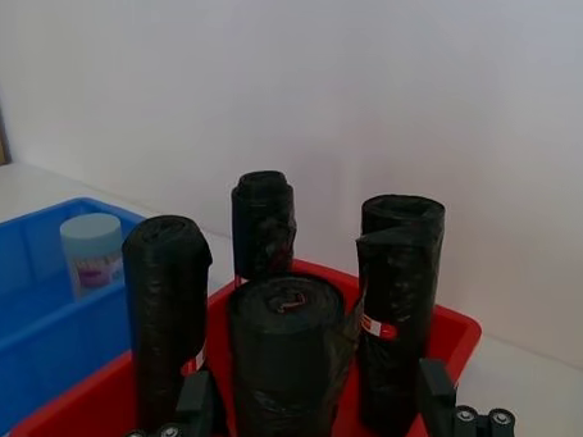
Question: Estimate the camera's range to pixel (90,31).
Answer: Roughly 62 cm.

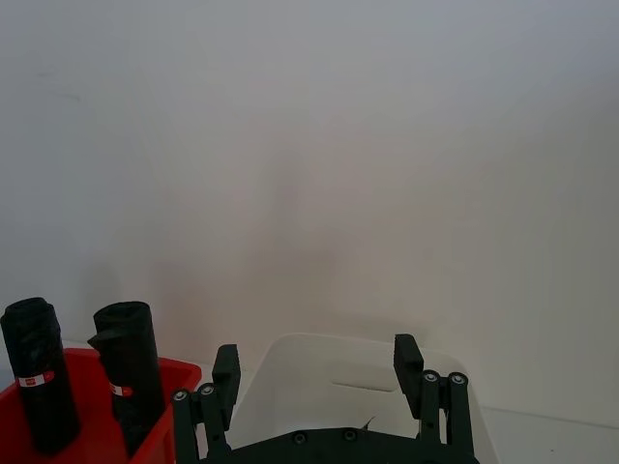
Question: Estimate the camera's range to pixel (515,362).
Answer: Roughly 44 cm.

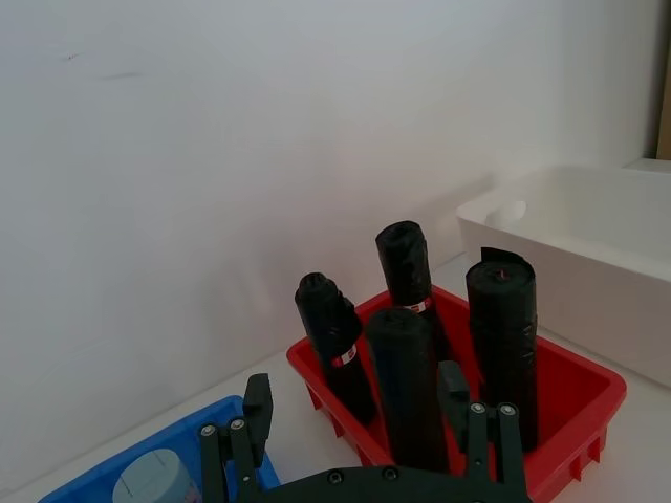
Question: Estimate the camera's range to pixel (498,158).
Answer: Roughly 62 cm.

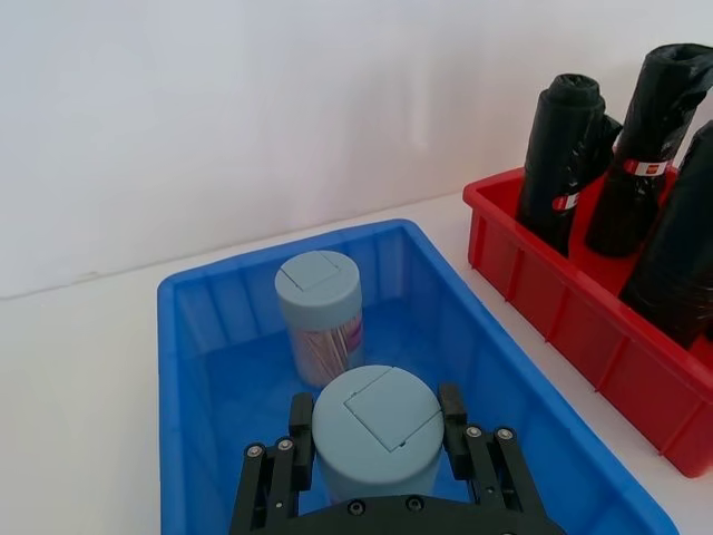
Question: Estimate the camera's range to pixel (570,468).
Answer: Roughly 19 cm.

